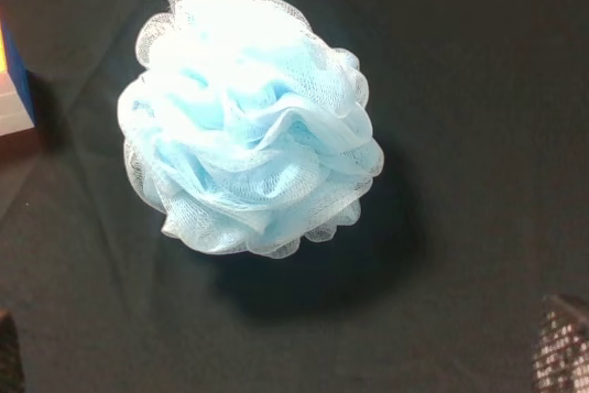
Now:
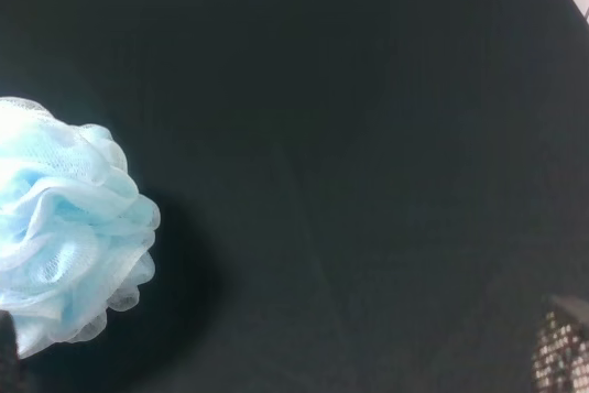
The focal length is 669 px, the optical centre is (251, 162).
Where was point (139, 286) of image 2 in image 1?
[339, 226]
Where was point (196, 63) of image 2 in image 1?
[464, 8]
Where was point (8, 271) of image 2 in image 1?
[232, 173]
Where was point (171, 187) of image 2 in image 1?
[397, 134]
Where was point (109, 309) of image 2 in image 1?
[303, 237]
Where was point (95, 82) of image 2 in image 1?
[352, 0]
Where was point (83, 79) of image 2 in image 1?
out of view
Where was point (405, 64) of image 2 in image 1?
out of view
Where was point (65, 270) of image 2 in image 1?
[282, 190]
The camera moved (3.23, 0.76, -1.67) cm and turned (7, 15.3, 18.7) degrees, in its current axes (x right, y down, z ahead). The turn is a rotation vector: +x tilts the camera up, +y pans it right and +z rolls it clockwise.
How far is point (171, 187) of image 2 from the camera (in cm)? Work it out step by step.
Match in image 1: (397, 134)
Lens distortion: small
Corrected for the turn = (397, 134) rotated by (-7, -15.3, -18.7) degrees = (216, 199)
Shift in x = 216 - 171 = 45 px
Pixels from centre = 216 - 251 = -35 px
Depth = (focal length * move right - pixels from centre * move ahead) / shift = (669 * 3.23 - (-35) * (-1.67)) / 45 = (2160.87 - 58.45) / 45 = 2102.42 / 45 = 46.7 cm
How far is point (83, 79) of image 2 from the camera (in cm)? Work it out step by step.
Match in image 1: out of view, so can't triangulate
Depth by eye: about 55.3 cm
